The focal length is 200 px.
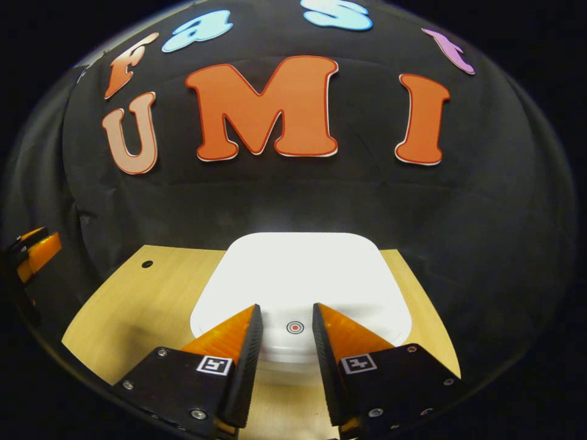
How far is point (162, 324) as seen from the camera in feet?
1.17

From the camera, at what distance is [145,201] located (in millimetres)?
565

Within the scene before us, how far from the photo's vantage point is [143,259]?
0.62m

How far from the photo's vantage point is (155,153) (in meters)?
0.45

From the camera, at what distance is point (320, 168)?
473mm

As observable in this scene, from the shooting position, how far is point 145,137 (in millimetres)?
406

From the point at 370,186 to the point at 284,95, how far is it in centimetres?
34.1

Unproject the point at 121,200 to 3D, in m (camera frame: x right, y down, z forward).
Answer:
(-0.695, -0.101, 0.565)

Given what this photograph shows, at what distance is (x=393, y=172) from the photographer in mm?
460

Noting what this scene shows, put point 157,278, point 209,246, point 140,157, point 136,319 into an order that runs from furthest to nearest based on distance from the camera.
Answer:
point 209,246, point 157,278, point 140,157, point 136,319

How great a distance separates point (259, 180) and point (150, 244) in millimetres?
649

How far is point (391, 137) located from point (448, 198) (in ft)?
1.03

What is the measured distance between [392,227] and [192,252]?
0.73 metres

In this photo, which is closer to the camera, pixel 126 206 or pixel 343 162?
pixel 343 162

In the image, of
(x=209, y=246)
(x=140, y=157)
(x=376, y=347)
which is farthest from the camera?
(x=209, y=246)

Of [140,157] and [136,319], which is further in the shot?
[140,157]

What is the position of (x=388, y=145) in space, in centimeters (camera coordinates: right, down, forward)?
(23.8, -21.0, 41.4)

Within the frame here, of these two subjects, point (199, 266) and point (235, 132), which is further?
point (199, 266)

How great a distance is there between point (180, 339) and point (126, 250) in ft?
1.97

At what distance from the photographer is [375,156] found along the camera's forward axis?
17.29 inches

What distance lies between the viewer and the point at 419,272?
654 mm

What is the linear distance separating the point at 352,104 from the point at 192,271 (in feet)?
2.37

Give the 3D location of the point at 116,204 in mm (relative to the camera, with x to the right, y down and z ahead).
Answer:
(-734, -84, 563)
